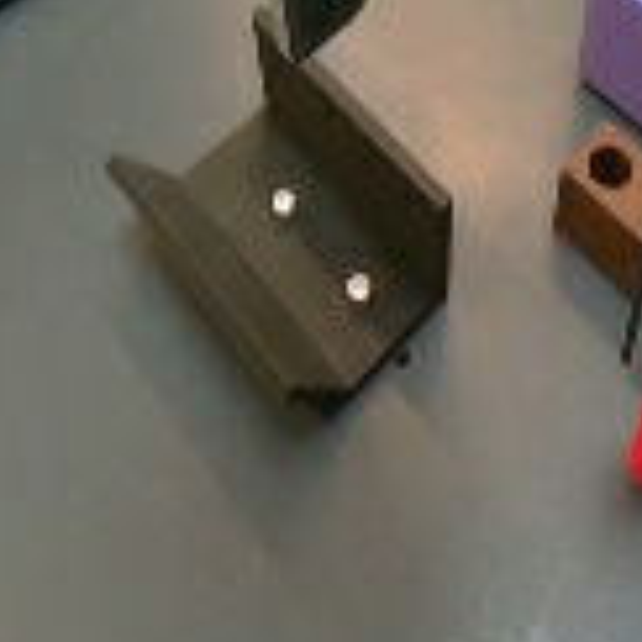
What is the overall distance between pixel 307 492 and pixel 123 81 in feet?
0.659

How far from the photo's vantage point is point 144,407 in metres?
0.346

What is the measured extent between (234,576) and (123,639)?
4.1 centimetres

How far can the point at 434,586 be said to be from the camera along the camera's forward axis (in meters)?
0.299

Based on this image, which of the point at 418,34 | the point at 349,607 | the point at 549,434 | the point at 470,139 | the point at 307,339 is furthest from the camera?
the point at 418,34

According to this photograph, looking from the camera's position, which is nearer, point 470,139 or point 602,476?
point 602,476

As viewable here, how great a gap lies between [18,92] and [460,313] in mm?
241

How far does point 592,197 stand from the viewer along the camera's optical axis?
0.332m

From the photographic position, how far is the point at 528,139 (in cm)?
38.9

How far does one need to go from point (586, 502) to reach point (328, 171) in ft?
0.522

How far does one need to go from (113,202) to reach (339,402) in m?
0.138

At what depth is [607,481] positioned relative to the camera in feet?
1.011

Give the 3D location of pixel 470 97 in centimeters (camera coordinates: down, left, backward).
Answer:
(-8.4, -7.5, -40.4)

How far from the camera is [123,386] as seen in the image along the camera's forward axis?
1.152ft

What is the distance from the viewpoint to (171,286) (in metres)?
0.372

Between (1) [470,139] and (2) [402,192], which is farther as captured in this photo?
(1) [470,139]

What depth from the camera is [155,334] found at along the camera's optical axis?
36.1 cm

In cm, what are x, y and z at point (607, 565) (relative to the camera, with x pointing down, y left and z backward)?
(6.9, -10.7, -29.4)

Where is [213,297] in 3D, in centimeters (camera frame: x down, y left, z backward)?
(-0.7, 4.0, -32.1)

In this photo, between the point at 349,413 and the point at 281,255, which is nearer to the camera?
the point at 349,413

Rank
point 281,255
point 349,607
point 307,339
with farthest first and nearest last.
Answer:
point 281,255 > point 307,339 > point 349,607

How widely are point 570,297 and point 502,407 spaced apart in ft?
0.173

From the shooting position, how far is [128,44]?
443 mm
